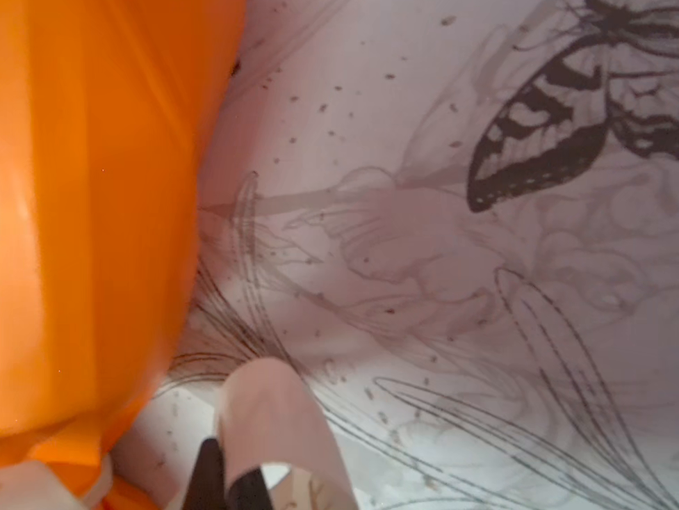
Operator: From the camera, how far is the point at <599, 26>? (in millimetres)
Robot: Estimated at 124 millimeters.
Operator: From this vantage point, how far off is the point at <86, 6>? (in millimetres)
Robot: Its depth is about 66 millimeters.
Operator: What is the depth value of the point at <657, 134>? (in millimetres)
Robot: Looks like 124 millimeters.
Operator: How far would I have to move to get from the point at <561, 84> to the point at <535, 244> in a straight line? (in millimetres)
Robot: Straight line: 37 millimeters.
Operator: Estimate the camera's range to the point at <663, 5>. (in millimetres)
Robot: Depth: 122 millimeters.
